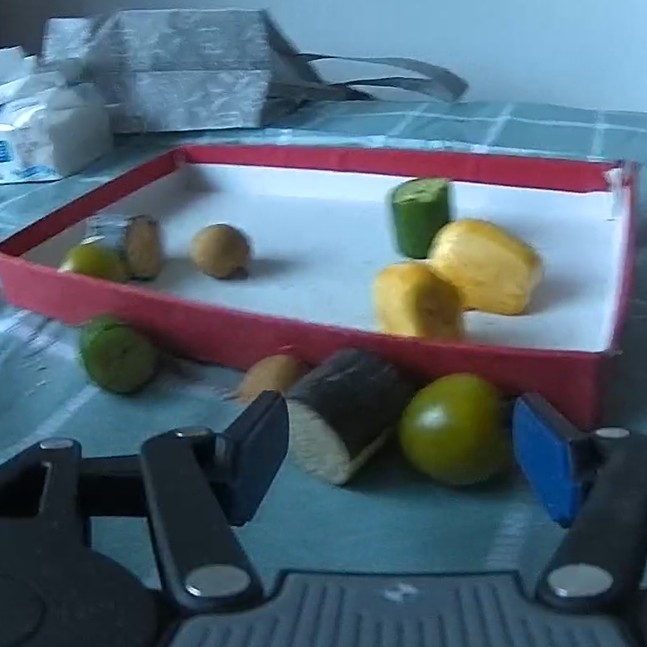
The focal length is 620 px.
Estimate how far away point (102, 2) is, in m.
0.90
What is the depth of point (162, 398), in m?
0.23
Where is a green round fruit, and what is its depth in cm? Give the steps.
Location: (459, 429)
Edges: (449, 375), (458, 488)
Apparent span = sqrt((458 - 449)^2 + (488 - 375)^2) = 113 px
Physical span: about 3.4 cm
Distance from the camera = focal length * physical span / apparent span = 620 * 3.4 / 113 = 18.7 cm
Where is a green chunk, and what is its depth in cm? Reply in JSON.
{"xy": [119, 354], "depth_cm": 22.5}
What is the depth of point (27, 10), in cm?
95.3
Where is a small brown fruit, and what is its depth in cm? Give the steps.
Location: (272, 371)
Edges: (239, 383), (305, 367)
Apparent span = sqrt((305 - 239)^2 + (383 - 367)^2) = 68 px
Physical span: about 2.4 cm
Distance from the camera = focal length * physical span / apparent span = 620 * 2.4 / 68 = 21.9 cm
